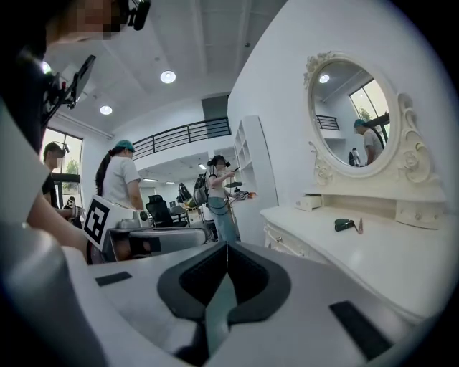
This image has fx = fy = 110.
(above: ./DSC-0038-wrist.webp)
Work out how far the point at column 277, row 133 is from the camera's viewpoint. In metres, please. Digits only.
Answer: 1.02
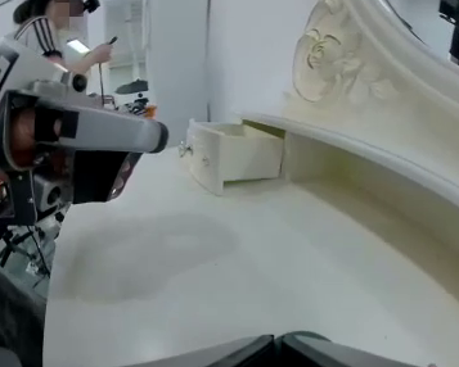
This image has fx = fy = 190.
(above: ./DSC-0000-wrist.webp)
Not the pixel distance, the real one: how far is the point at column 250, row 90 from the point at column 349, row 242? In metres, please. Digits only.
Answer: 0.58
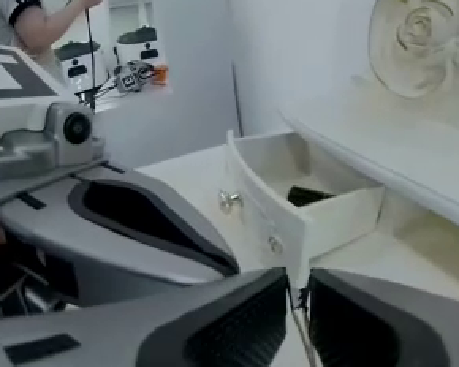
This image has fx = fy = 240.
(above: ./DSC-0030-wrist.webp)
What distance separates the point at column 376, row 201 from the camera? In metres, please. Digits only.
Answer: 0.18
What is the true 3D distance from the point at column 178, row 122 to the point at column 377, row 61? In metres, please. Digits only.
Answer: 0.81
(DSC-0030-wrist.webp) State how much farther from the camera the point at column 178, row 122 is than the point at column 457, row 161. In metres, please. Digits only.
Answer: 0.81
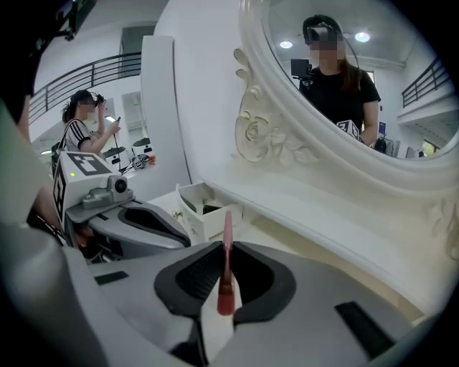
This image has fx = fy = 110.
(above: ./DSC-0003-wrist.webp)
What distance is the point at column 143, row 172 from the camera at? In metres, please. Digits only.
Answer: 0.73
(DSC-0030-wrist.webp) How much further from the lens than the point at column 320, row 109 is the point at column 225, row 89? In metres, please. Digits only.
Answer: 0.65
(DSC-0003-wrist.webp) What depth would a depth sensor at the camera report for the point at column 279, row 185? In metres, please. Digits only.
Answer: 0.21
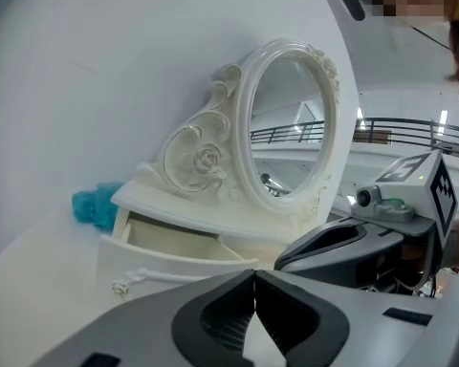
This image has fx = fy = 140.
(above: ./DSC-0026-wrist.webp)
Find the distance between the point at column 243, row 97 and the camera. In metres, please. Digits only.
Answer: 0.32
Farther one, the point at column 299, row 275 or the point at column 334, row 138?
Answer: point at column 334, row 138
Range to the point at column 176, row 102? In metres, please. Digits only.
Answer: 0.30
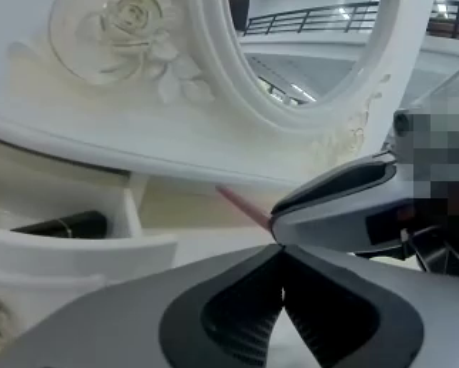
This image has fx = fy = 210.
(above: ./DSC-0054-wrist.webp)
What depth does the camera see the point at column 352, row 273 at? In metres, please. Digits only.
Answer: 0.07
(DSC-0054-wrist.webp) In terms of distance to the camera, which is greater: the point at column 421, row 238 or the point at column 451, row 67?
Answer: point at column 451, row 67
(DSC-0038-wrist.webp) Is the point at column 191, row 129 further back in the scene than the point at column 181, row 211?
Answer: yes
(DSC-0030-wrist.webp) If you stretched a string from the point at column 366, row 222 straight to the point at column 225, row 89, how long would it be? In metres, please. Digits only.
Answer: 0.82
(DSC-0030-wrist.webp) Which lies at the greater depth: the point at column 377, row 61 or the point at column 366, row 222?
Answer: point at column 377, row 61
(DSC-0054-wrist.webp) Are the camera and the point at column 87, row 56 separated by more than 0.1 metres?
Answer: yes
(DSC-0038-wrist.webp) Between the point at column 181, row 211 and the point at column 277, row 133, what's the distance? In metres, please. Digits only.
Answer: 2.47
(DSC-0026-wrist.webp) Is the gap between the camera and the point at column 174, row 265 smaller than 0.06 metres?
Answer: no
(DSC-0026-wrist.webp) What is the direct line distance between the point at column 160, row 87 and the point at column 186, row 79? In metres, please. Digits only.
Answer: 0.06
